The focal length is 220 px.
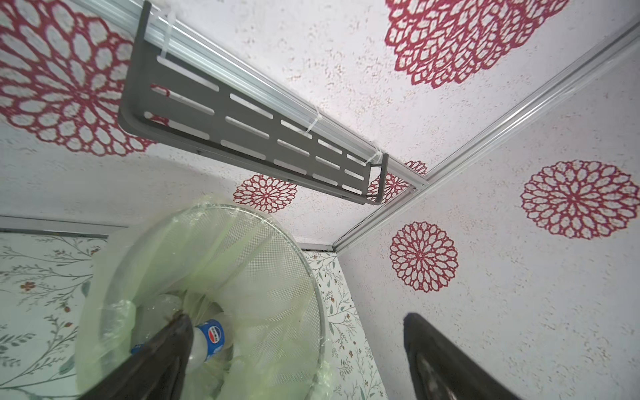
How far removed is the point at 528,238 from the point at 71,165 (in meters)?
0.964

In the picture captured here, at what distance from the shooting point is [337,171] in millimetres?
469

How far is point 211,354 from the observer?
1.249ft

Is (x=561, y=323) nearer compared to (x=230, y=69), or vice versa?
(x=230, y=69)

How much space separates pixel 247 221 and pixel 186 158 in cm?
18.7

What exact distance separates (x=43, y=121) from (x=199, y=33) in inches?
10.08

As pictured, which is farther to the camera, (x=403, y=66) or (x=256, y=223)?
(x=403, y=66)

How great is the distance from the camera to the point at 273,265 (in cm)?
39.3

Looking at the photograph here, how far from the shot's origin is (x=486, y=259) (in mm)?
595

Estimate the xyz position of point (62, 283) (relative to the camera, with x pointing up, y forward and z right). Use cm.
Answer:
(-13.8, 38.8, -41.4)

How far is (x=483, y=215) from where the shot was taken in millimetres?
614

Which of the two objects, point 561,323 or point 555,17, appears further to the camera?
point 561,323

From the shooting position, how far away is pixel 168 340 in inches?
2.95

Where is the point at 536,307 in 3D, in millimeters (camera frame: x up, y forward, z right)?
(-234, 515, 545)

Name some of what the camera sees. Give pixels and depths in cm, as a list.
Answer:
- bin (308,277): 36.2 cm
- blue label (211,341): 38.2 cm

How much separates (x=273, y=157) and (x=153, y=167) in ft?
0.790

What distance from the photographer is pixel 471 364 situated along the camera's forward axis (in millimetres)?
65

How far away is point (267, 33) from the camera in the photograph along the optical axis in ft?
1.008
